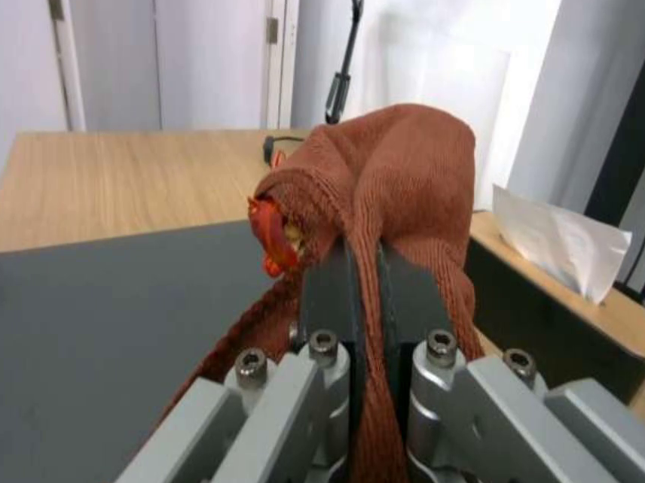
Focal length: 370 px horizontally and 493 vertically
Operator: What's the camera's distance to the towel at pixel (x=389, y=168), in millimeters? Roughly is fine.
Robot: 152 mm
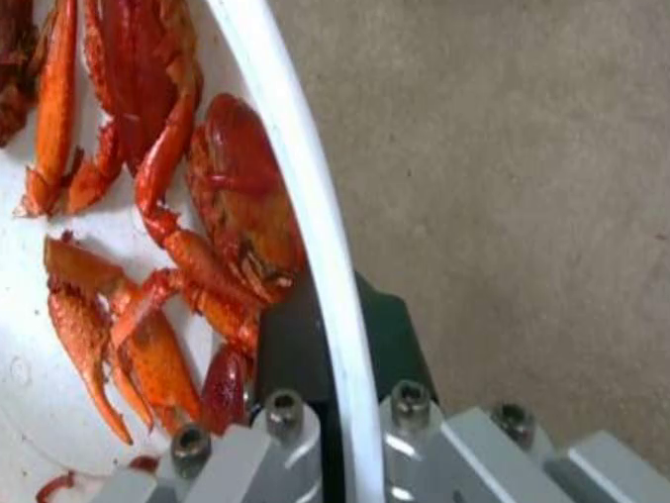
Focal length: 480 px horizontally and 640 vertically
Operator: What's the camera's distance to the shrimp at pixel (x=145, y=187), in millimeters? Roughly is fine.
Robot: 157 mm
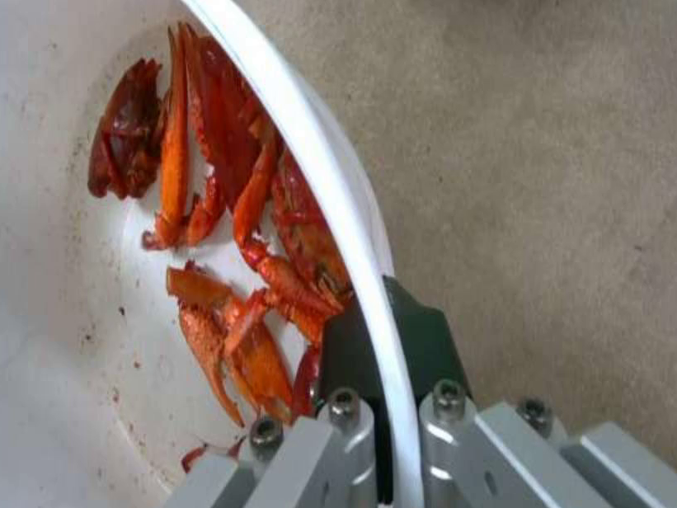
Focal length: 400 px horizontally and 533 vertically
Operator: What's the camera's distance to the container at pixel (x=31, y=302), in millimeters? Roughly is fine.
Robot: 198 mm
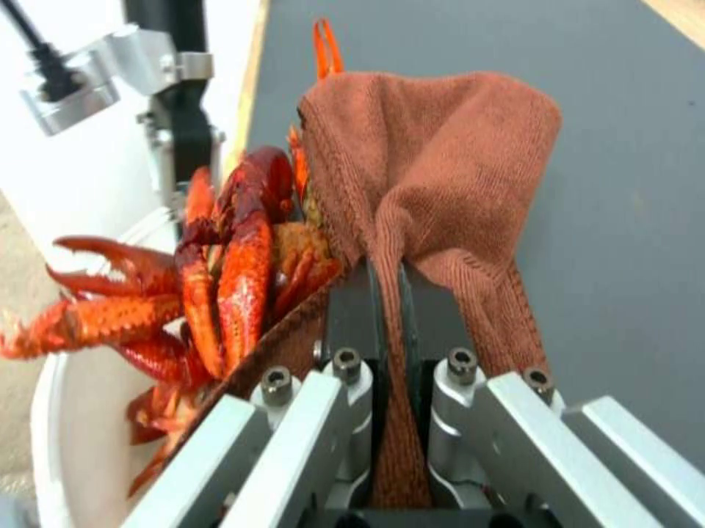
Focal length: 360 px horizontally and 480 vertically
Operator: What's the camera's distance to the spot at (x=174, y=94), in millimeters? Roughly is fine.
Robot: 235 mm
